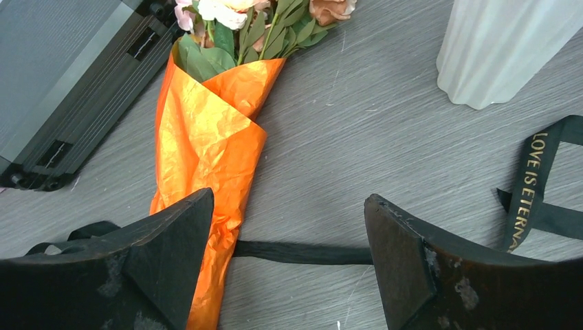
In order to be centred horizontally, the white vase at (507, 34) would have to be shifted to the left.
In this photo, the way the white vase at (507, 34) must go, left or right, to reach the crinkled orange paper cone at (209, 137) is left.
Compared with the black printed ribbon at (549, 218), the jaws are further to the left in the image.
